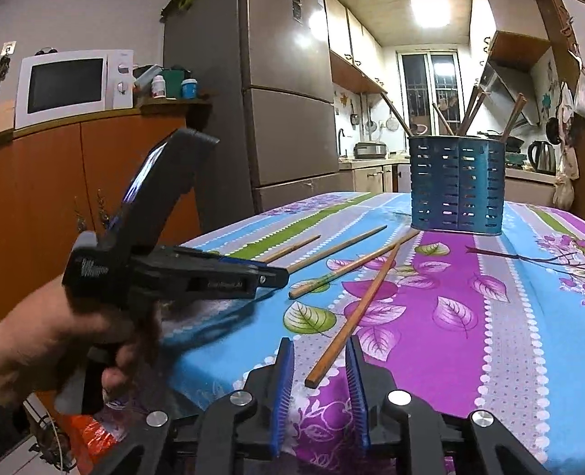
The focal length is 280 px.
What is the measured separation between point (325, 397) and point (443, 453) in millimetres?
79

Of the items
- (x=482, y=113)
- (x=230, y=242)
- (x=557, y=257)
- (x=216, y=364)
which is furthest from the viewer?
(x=482, y=113)

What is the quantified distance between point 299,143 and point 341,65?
1541mm

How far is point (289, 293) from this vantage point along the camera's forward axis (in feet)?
0.755

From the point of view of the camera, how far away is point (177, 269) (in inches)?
5.54

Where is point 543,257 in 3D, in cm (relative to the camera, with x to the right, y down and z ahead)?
(29.5, 1.3, 23.4)

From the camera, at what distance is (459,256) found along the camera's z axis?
0.890 ft

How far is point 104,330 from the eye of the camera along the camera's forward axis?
12.6 cm

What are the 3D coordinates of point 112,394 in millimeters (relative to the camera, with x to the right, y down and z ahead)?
(-119, 94, 131)

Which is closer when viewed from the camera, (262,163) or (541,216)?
(541,216)

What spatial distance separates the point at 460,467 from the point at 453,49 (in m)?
3.937

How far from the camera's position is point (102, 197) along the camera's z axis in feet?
2.300

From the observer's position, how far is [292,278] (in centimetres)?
27.0

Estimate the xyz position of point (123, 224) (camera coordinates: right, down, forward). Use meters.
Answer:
(-0.091, -0.009, 0.132)

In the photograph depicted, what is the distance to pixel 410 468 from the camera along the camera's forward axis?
0.144ft

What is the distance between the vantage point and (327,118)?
3.971ft

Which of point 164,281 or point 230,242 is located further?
point 230,242

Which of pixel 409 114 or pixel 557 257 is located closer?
pixel 557 257

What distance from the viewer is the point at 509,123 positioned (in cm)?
30.2

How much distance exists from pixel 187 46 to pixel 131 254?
1.278 meters

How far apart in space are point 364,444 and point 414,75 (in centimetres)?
386.0

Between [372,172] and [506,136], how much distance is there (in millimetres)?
1793

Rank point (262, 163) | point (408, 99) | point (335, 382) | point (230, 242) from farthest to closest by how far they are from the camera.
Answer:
point (408, 99)
point (262, 163)
point (230, 242)
point (335, 382)
